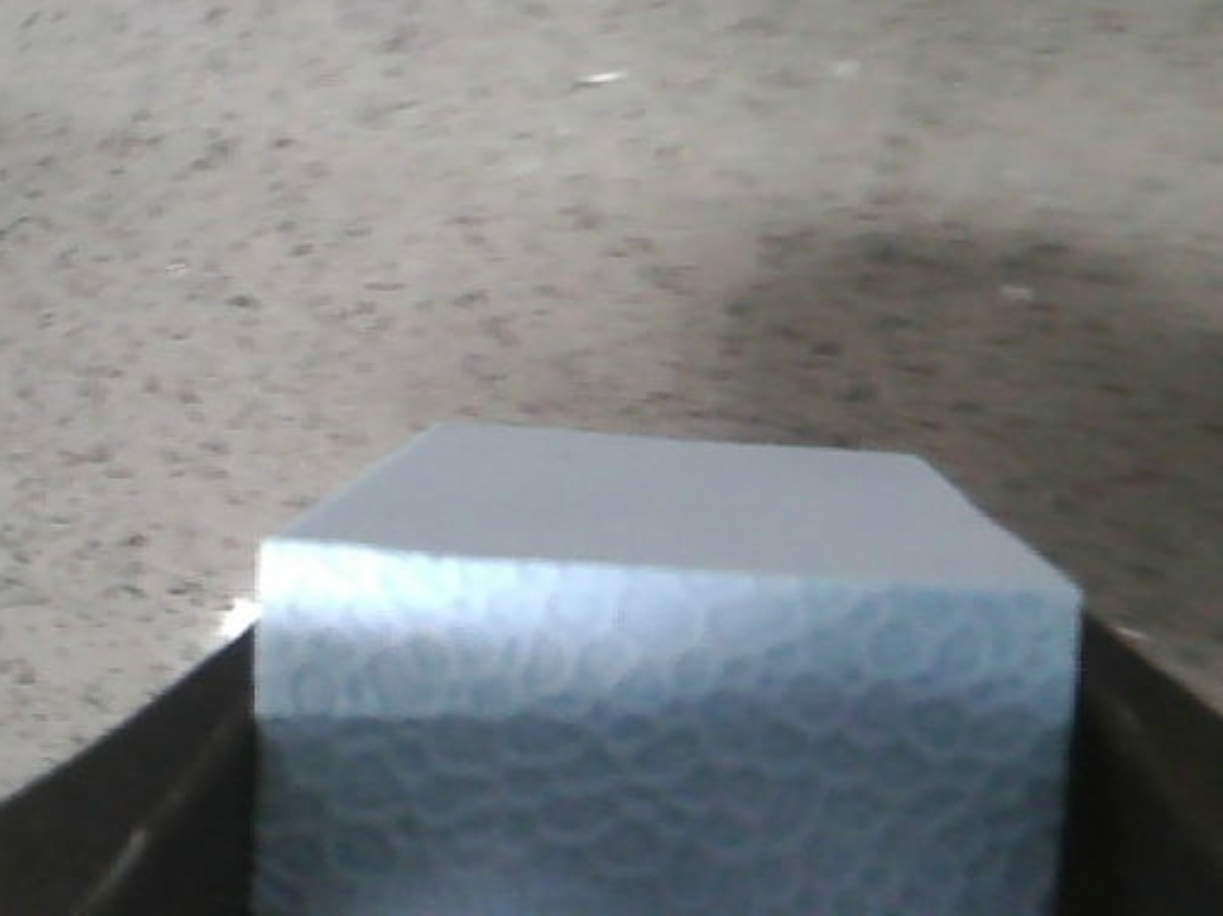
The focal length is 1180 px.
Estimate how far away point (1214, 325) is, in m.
0.21
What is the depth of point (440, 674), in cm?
8.8
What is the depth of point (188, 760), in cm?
7.8
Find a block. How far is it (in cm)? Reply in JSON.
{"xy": [577, 674], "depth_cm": 8.8}
